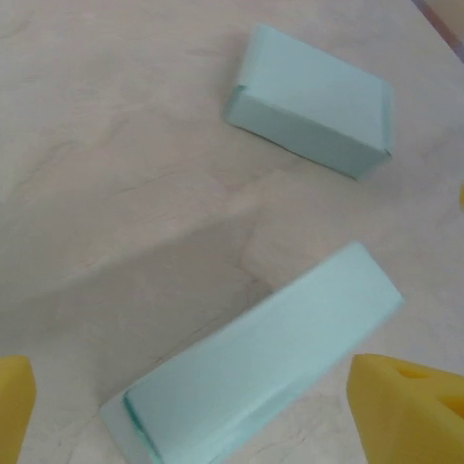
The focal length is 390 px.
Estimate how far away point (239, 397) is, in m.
0.158
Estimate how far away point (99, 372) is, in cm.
24.2
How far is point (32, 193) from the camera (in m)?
0.281
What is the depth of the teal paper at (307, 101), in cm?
36.6
